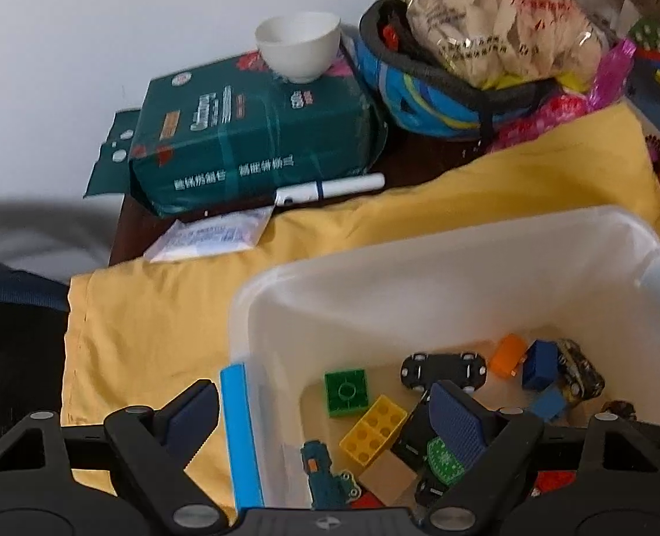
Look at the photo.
**Question:** Please report the distance between the lens and point (103, 370). Report lengths in cm. Roughly is fine. Just the number.
**Answer:** 33

**Question:** Can you tell how far point (306, 276) is from the camera, in cm? Roughly is fine. Just the number.
**Answer:** 23

**Question:** How far off is point (250, 24) from whoever took this picture, in cm? Roughly is fine. Just the number.
**Answer:** 52

**Question:** Depth of point (466, 364) from the viewer, in cm? Roughly is fine. Just the number.
**Answer:** 32

**Question:** distance camera point (649, 183)
Report lengths in cm. Roughly is fine. Just the number.
**Answer:** 36

**Question:** Please report the distance between the lens and point (268, 80). Report lengths in cm. Roughly is fine. Just the number.
**Answer:** 48

**Question:** Distance from point (268, 80) to point (466, 364), in cm? Roughly is fine. Just the number.
**Answer:** 38

**Question:** What is the distance between point (649, 183) and point (306, 276), measured point to point, in cm? Roughly is fine. Just the number.
**Answer:** 39

